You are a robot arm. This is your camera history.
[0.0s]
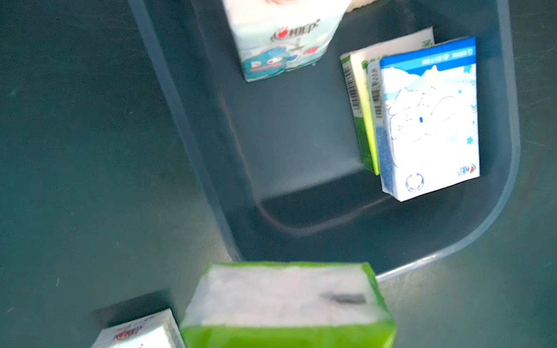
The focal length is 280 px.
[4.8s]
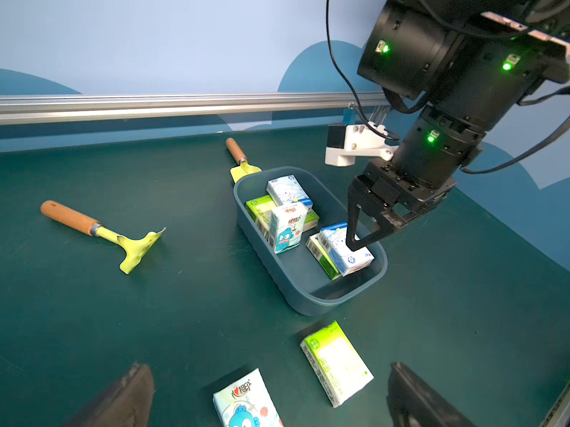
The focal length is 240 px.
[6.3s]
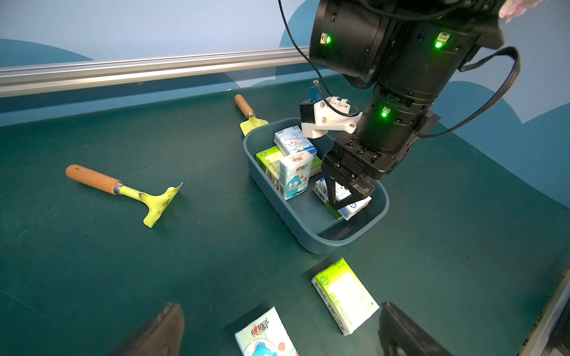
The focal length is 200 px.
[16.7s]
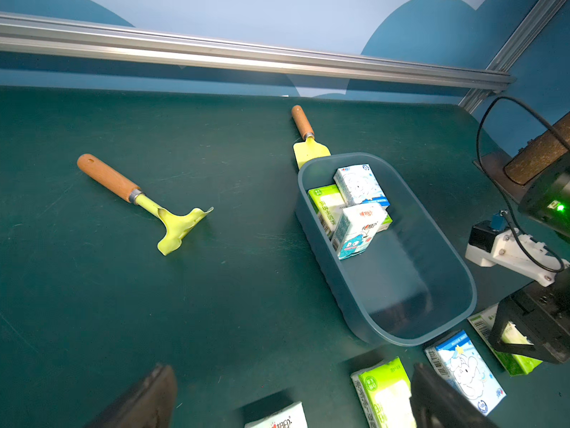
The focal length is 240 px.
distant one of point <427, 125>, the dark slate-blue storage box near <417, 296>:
point <427, 125>
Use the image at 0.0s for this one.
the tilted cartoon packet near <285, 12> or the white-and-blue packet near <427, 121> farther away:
the white-and-blue packet
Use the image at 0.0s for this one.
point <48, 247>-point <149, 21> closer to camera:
point <149, 21>
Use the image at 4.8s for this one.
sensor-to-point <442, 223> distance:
0.530 m
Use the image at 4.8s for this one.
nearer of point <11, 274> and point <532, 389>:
point <11, 274>
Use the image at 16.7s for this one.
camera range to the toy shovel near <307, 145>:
0.411 m
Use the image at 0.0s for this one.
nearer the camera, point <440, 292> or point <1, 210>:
point <1, 210>
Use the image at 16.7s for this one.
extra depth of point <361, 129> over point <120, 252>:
0.222 m
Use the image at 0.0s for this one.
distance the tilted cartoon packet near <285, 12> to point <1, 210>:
0.220 m
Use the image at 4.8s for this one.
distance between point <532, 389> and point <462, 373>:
0.103 m
